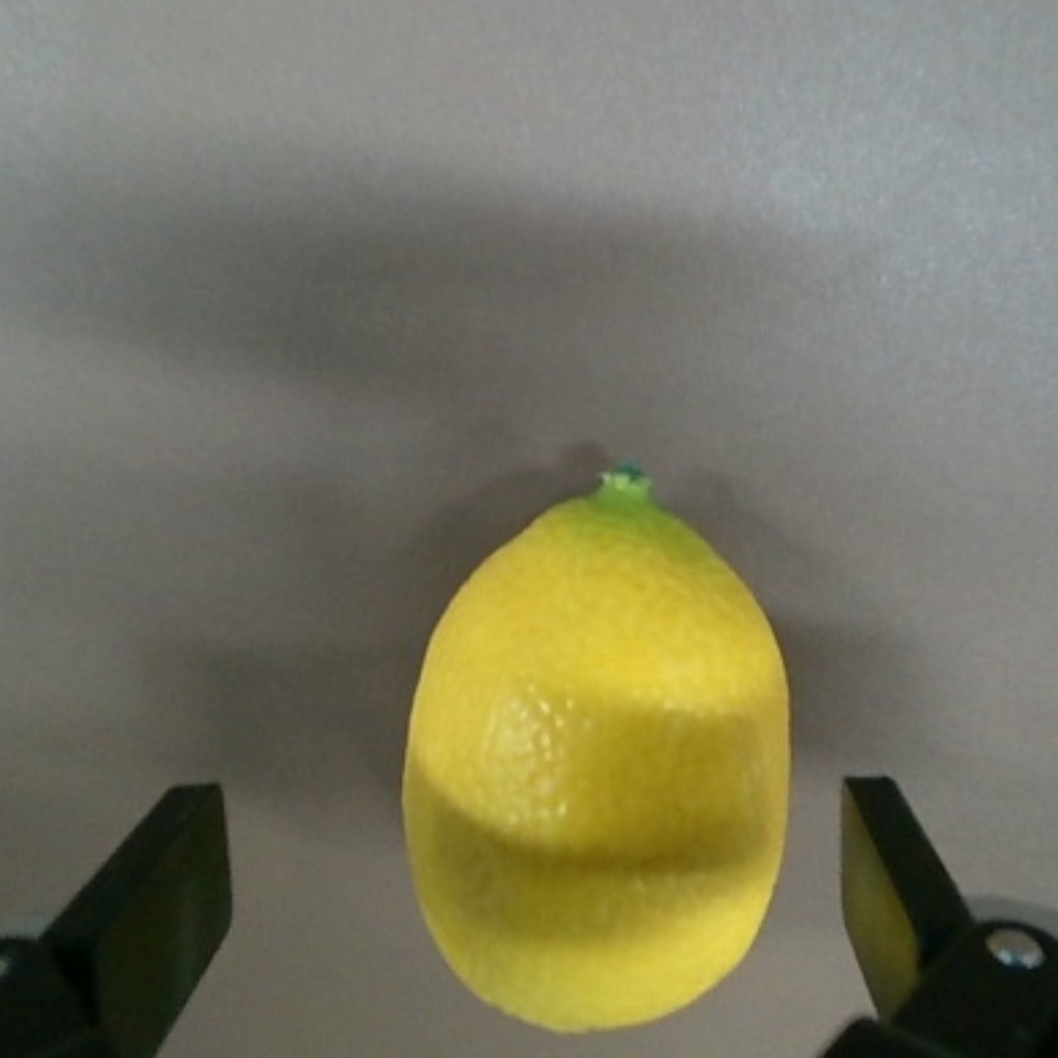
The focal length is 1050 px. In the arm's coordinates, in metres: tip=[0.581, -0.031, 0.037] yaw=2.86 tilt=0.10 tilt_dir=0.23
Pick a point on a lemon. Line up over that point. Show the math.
Lemon: at (603, 751)
Where the gripper would land: (537, 794)
Gap right in the image ~ 0.013 m
Gap up in the image ~ 0.020 m
Image right, in the arm's axes = (cos(yaw), sin(yaw)) = (cos(2.86), sin(2.86)) = (-0.961, 0.278)
Image up, in the arm's axes = (-sin(yaw), cos(yaw)) = (-0.278, -0.961)
Move = gap right * image right + gap up * image up = 0.013 * (-0.961, 0.278) + 0.020 * (-0.278, -0.961) = (-0.018, -0.016) m
Target = tip + move = (0.581, -0.031) + (-0.018, -0.016) = (0.563, -0.047) m
Length of the move = sqrt((-0.018)**2 + (-0.016)**2) = 0.024 m
Already lined up (within 0.02 m)? 0.024 >= 0.02, so no
